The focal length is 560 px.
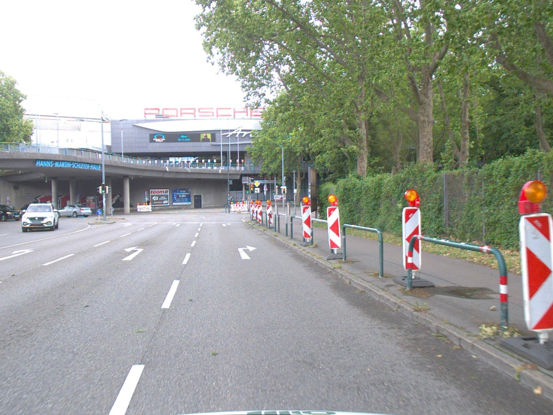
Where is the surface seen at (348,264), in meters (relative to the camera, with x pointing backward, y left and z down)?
(-12.70, -1.63, 1.23)

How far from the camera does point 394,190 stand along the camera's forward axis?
21387 mm

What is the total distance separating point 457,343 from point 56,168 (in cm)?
6185

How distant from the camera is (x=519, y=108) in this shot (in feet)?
45.9

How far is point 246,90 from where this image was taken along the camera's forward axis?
133 ft

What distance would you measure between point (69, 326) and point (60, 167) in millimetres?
58151

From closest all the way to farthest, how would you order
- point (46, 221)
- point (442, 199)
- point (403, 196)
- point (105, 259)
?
point (105, 259), point (442, 199), point (403, 196), point (46, 221)

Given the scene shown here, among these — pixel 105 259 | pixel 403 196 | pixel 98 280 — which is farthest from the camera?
pixel 403 196

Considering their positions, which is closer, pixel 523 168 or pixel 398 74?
pixel 523 168

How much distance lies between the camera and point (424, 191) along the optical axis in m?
19.1

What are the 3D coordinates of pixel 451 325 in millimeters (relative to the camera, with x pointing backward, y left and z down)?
(-6506, -2024, 1299)

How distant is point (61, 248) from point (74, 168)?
4665cm

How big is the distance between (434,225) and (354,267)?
6282 millimetres

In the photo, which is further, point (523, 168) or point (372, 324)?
point (523, 168)

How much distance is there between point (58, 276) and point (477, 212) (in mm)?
10778

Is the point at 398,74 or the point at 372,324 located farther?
the point at 398,74

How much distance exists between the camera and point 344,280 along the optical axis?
11.0 m

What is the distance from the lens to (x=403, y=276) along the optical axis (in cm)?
980

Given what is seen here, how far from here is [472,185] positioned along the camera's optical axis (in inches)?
614

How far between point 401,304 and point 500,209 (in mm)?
6687

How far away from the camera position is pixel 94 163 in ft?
221

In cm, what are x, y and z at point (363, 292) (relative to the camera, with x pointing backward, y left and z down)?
(-965, -149, 139)

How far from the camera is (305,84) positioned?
3535cm
